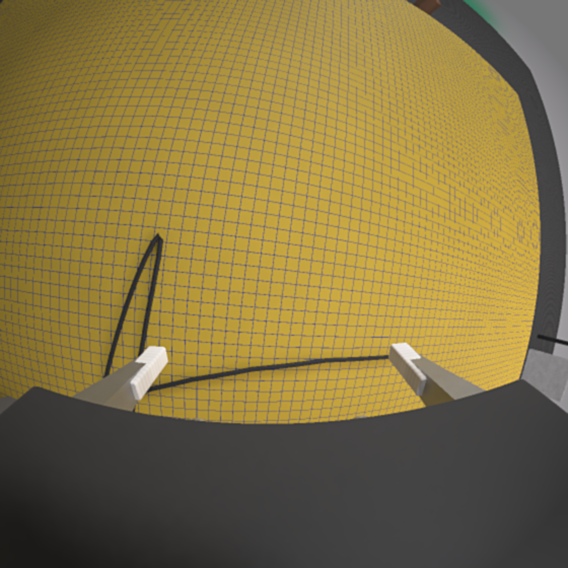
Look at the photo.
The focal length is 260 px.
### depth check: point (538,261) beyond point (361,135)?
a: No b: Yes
b

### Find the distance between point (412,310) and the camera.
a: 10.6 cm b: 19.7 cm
b

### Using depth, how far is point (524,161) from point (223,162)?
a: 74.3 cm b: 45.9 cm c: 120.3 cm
b

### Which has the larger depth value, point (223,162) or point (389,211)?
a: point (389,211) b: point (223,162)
a

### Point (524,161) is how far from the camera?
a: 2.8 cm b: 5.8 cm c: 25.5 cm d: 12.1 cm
c

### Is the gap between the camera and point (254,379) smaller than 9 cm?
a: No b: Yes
a

